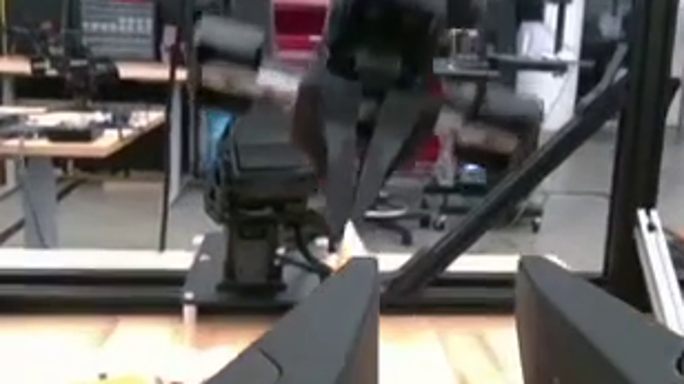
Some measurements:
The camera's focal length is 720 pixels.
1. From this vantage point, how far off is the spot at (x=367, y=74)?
36 centimetres.
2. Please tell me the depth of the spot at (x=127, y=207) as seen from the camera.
366 centimetres.
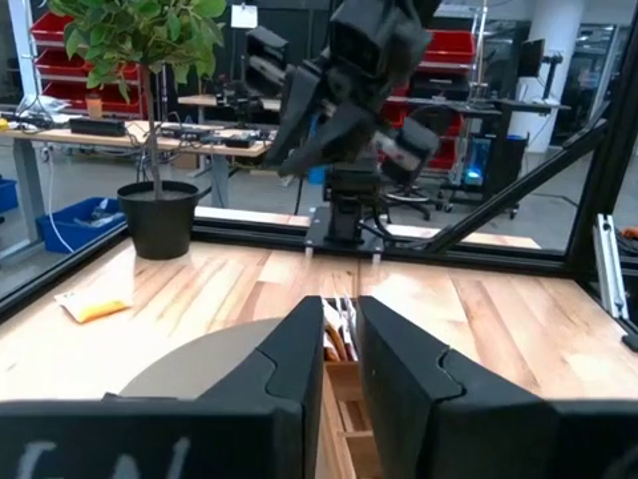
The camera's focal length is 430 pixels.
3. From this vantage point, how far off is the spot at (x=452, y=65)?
354 centimetres.
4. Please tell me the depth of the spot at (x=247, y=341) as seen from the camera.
46 centimetres.
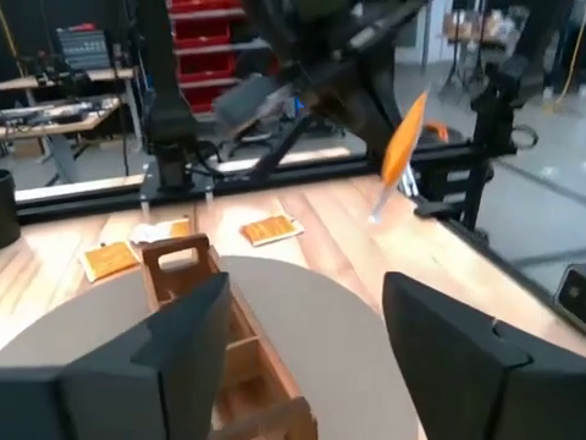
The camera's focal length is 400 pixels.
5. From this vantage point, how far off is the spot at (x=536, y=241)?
211 centimetres.
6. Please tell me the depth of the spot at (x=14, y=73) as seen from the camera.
343 centimetres.
